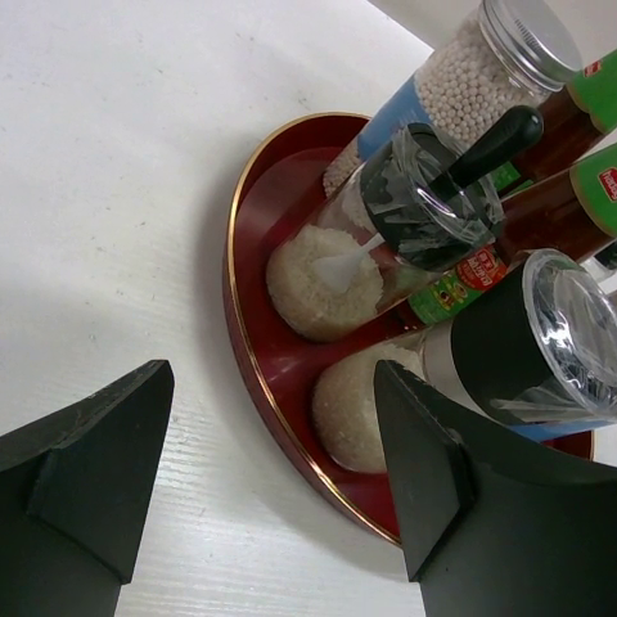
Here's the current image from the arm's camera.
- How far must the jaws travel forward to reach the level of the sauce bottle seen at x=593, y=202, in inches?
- about 4.1 inches
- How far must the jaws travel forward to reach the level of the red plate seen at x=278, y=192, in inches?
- about 6.9 inches
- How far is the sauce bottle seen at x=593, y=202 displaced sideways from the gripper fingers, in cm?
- 14.6 centimeters right
